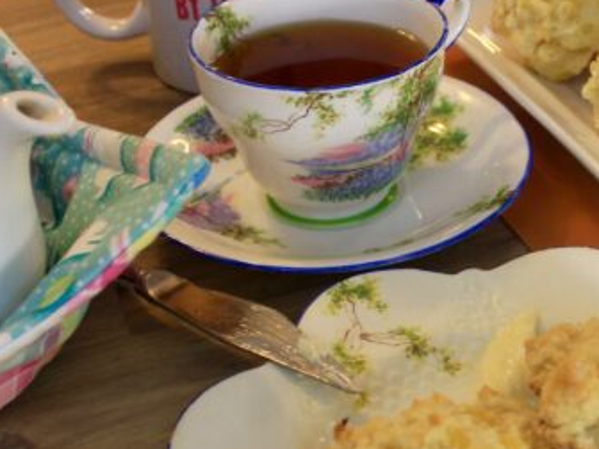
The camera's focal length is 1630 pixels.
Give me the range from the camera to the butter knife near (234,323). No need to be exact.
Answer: Its depth is about 52 cm.
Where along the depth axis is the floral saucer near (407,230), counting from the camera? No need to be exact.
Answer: Roughly 58 cm.
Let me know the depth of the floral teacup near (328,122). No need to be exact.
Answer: Approximately 55 cm.
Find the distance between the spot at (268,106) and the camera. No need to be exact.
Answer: The depth is 54 cm.
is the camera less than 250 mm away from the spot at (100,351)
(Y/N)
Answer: N
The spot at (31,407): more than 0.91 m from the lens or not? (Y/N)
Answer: N
